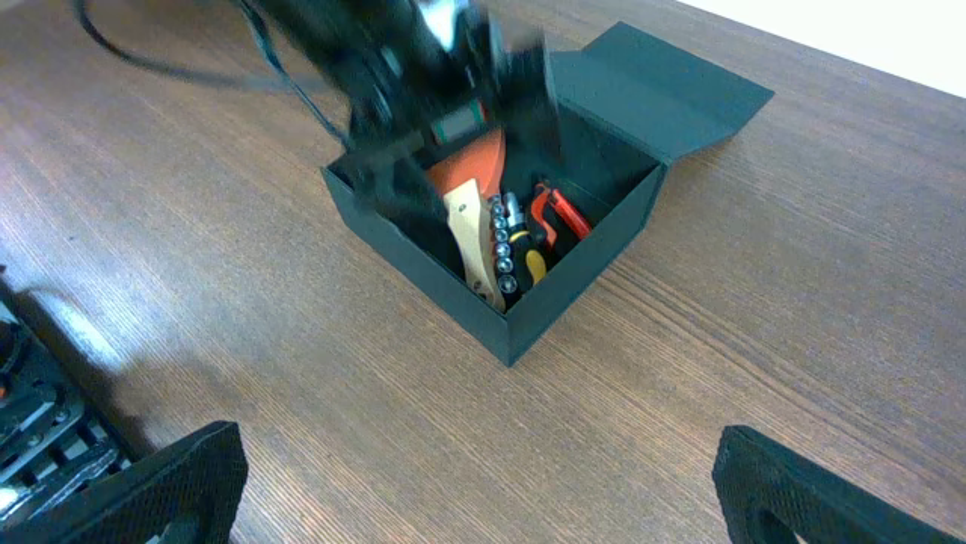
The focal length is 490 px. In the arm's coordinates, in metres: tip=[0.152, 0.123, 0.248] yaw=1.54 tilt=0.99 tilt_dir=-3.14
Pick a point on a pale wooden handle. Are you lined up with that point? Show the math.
Pale wooden handle: at (464, 206)
Spot straight below the gripper: (496, 537)
Gap right in the image ≈ -0.025 m
Gap up in the image ≈ 0.244 m
Image right, in the arm's axes = (cos(yaw), sin(yaw)) = (cos(1.54), sin(1.54)) = (0.031, 1.000)
Image up, in the arm's axes = (-sin(yaw), cos(yaw)) = (-1.000, 0.031)
Move = gap right * image right + gap up * image up = -0.025 * (0.031, 1.000) + 0.244 * (-1.000, 0.031) = (-0.245, -0.017) m
Target = tip + move = (0.152, 0.123) + (-0.245, -0.017) = (-0.093, 0.106) m
Length of the move = sqrt((-0.245)^2 + (-0.017)^2) = 0.246 m
Lined up (within 0.02 m)? 0.246 >= 0.02, so no
